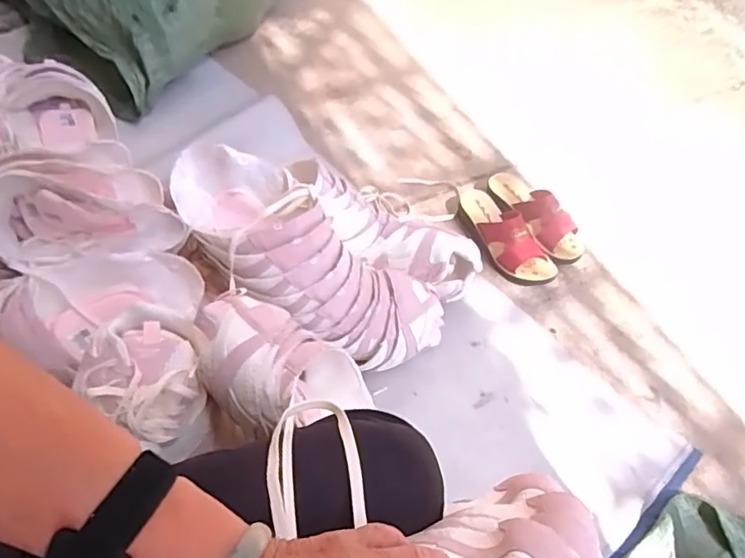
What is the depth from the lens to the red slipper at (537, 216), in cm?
103.6
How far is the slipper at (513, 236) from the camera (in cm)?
100.0
